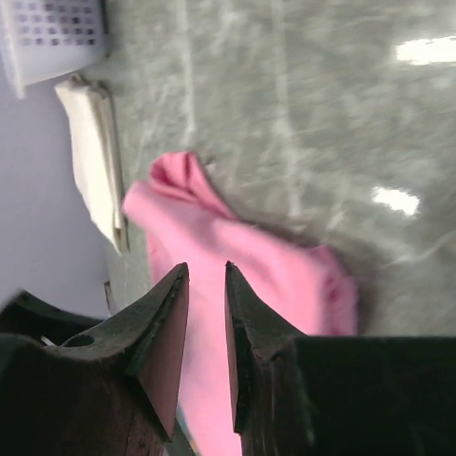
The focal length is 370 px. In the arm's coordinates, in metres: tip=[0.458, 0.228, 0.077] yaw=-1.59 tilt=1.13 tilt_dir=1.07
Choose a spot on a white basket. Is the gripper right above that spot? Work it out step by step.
White basket: pixel (50, 38)
Where the gripper would land: (329, 238)
Offset right in the image: about -0.339 m
Offset up in the image: about 0.094 m
Image right, in the arm's axes = (cos(yaw), sin(yaw)) = (cos(-1.59), sin(-1.59)) = (-0.019, -1.000)
Image up, in the arm's axes = (-sin(yaw), cos(yaw)) = (1.000, -0.019)
Move = offset right * image right + offset up * image up = -0.339 * (-0.019, -1.000) + 0.094 * (1.000, -0.019) = (0.100, 0.337) m
Target = tip + move = (0.458, 0.228) + (0.100, 0.337) = (0.558, 0.565) m
Distance to move = sqrt(0.100^2 + 0.337^2) = 0.352 m
Lined up (within 0.02 m)? 0.352 >= 0.02, so no
